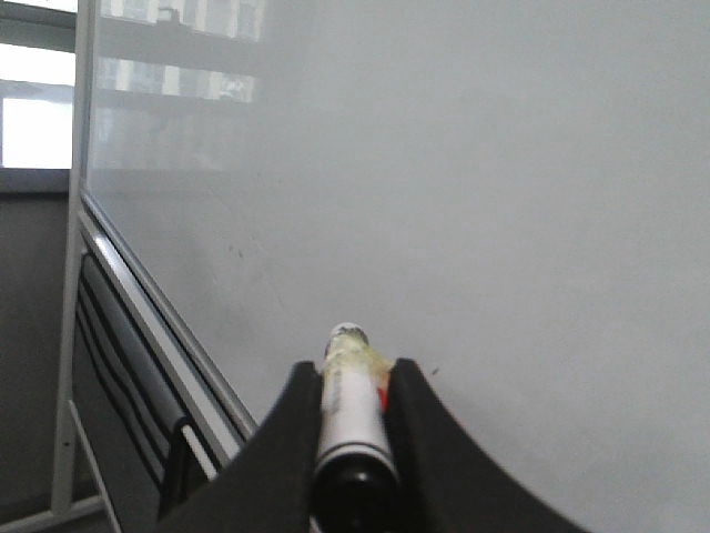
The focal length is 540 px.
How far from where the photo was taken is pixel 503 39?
243 mm

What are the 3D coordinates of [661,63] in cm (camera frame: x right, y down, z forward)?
(10.7, -6.8, 19.4)

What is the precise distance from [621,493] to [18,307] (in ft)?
3.090

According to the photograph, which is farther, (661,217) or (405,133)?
(405,133)

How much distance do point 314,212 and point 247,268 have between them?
103 mm

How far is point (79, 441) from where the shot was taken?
1063 mm

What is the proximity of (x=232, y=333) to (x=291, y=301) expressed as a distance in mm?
101

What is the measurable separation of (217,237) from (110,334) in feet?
1.145

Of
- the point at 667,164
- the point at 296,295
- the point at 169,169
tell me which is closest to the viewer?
the point at 667,164

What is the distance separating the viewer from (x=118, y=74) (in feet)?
2.105

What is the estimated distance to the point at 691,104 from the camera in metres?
0.187

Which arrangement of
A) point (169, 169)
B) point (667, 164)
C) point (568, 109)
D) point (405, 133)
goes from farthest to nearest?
point (169, 169), point (405, 133), point (568, 109), point (667, 164)

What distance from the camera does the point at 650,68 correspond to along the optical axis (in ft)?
0.645

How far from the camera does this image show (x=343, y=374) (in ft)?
0.422

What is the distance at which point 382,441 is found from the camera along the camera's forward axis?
0.092 metres

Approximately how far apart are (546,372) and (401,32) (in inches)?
7.36

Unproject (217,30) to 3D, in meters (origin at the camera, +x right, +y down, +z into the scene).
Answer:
(-0.116, -0.184, 0.448)

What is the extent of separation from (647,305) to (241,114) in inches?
12.84

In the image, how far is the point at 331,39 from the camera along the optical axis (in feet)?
1.103

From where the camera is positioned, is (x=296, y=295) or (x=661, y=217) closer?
(x=661, y=217)

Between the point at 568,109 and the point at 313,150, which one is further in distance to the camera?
the point at 313,150

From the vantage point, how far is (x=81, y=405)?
0.884m

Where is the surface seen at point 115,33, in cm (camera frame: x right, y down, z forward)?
(-28.1, -25.6, 63.4)
